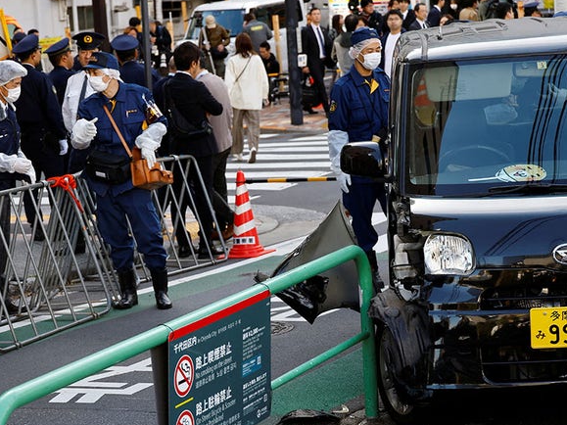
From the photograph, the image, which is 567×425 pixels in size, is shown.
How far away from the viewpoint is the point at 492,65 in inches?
273

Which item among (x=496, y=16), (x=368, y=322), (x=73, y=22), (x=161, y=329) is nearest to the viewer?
(x=161, y=329)

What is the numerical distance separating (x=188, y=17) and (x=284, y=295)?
3800 cm

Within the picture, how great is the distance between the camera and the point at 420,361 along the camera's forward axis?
19.8ft

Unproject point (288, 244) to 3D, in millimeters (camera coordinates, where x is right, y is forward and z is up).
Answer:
(47, 12947, -306)

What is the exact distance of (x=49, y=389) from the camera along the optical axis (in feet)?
13.8

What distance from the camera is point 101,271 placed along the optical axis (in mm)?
10526

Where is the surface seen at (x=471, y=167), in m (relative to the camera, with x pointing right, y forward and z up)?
(0.94, 6.69, 0.22)

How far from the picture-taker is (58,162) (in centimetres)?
1291

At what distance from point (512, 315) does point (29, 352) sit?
4.14 meters

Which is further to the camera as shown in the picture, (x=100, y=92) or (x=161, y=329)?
(x=100, y=92)

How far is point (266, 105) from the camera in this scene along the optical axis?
88.2ft

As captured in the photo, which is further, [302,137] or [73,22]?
[73,22]

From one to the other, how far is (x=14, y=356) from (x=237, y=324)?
3776mm

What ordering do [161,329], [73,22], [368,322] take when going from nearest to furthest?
[161,329] → [368,322] → [73,22]

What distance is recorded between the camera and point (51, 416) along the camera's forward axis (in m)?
7.15

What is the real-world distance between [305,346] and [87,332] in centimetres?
184

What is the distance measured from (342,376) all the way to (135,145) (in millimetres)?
2827

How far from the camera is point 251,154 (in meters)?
19.7

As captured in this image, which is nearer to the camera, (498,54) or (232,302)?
(232,302)

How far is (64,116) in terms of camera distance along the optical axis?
37.7 feet

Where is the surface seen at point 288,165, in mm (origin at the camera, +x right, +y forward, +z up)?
(71, 19357, 669)

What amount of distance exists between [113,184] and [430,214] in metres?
3.87
